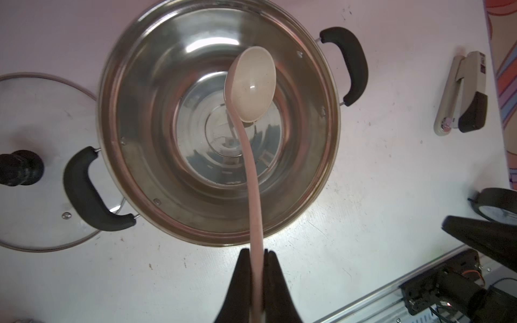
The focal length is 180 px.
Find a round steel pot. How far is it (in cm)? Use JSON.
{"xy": [134, 140], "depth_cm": 21.4}
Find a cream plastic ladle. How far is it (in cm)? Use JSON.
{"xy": [250, 86], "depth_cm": 24.7}
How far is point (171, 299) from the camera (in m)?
0.32
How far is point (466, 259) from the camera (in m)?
0.41
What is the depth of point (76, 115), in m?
0.27
